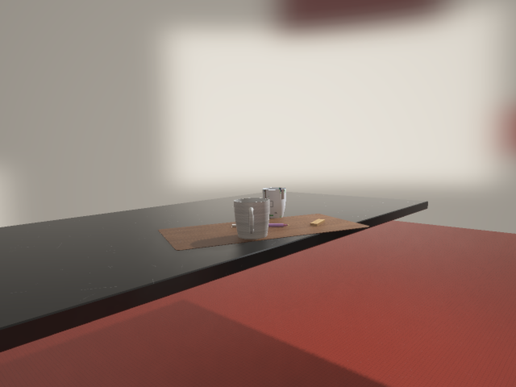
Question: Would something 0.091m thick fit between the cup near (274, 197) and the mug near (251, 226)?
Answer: yes

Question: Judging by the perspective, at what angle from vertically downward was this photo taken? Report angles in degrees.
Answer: about 84 degrees

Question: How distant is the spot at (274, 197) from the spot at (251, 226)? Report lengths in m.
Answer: about 0.299m

